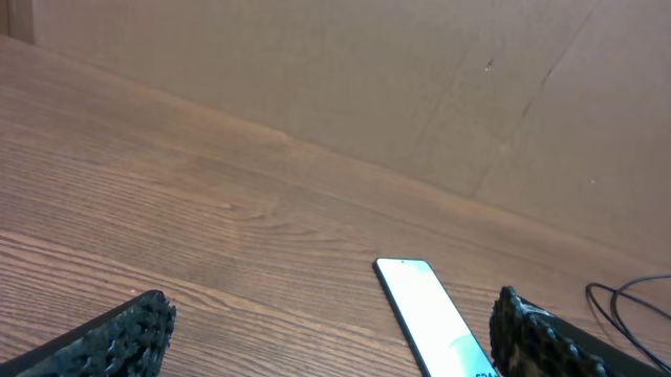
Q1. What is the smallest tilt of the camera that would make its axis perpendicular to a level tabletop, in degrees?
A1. 61°

